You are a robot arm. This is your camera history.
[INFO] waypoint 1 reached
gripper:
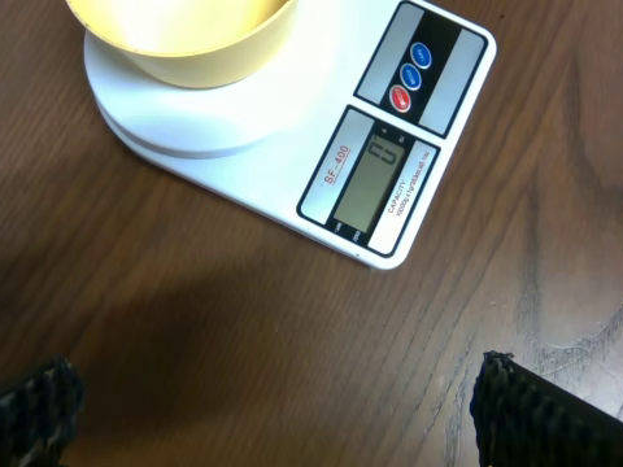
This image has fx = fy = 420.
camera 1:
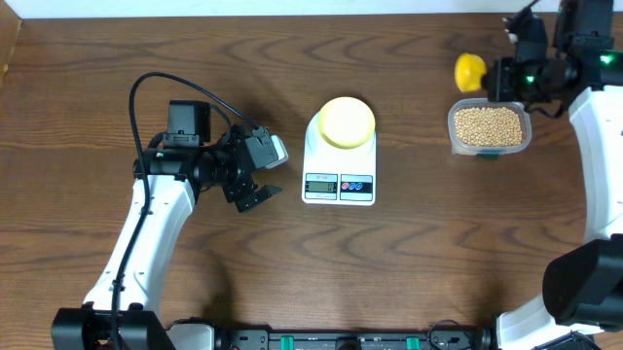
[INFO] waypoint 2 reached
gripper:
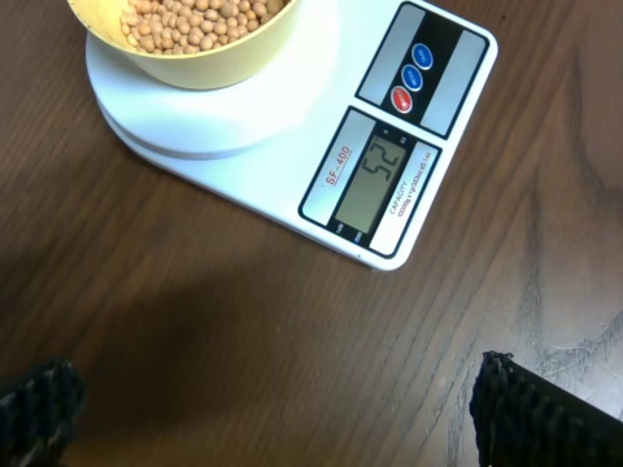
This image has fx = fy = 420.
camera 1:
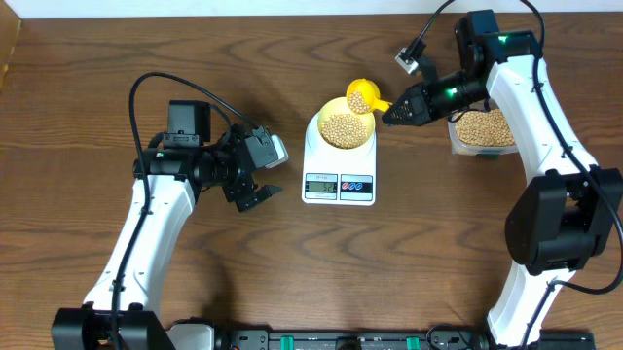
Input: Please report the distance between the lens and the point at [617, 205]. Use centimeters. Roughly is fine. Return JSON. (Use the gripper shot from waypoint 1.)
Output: {"answer_cm": 24}
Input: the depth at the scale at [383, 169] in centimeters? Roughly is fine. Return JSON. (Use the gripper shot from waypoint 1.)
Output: {"answer_cm": 23}
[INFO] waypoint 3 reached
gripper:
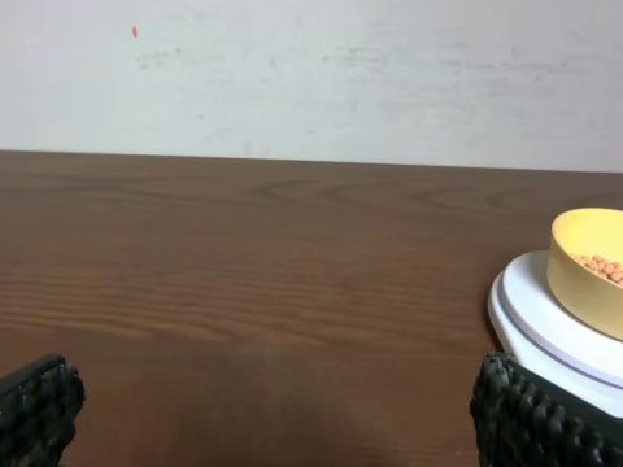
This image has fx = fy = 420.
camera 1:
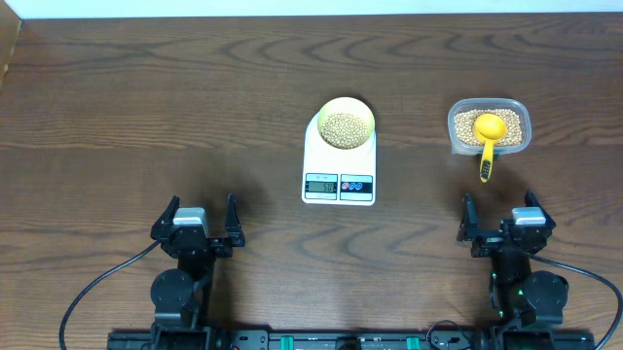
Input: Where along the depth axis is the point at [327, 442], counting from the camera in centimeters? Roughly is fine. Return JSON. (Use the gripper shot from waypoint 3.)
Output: {"answer_cm": 25}
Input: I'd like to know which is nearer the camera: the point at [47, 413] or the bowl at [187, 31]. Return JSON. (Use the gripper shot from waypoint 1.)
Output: {"answer": "point at [47, 413]"}
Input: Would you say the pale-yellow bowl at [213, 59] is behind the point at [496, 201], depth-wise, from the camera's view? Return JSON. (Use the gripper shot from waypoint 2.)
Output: {"answer": false}
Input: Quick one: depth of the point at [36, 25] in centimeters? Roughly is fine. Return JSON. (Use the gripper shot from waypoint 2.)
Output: {"answer_cm": 27}
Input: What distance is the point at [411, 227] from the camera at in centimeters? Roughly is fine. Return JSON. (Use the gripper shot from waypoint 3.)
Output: {"answer_cm": 47}
